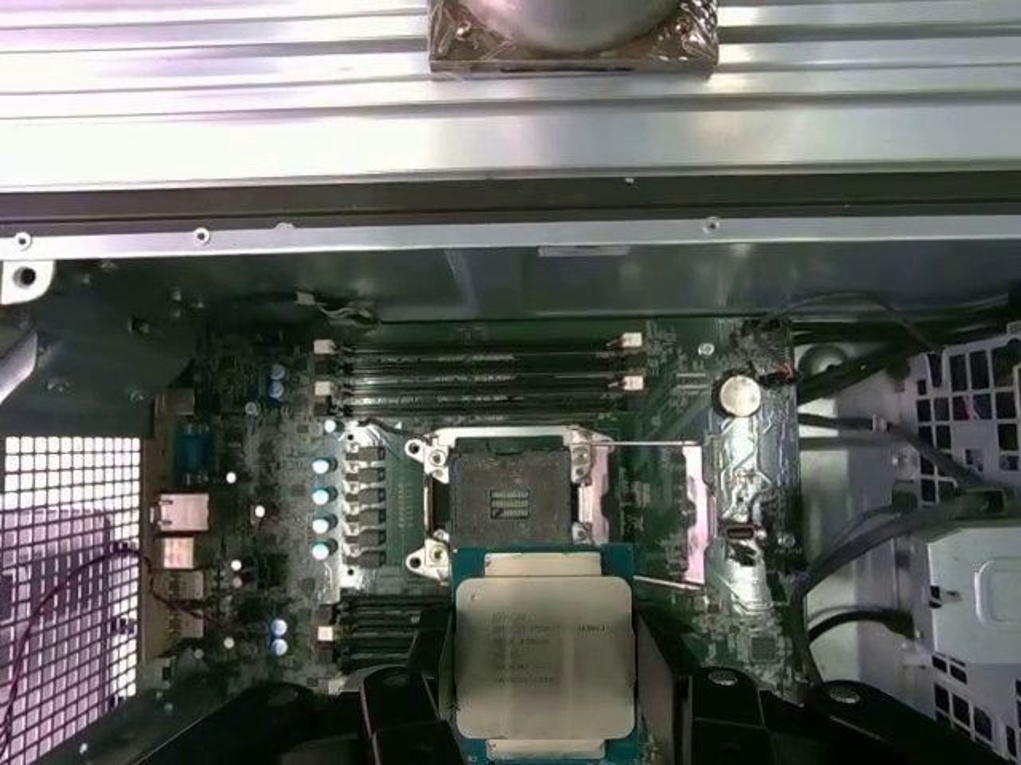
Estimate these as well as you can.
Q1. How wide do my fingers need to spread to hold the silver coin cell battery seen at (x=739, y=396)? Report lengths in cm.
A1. 2.2

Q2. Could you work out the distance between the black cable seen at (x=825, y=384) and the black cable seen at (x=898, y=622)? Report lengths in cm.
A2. 12.3

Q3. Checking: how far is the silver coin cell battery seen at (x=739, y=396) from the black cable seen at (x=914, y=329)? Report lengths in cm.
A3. 8.7

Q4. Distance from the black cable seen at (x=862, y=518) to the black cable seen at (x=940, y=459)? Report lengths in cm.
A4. 4.7

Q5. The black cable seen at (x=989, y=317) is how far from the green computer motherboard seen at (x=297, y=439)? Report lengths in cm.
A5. 33.0

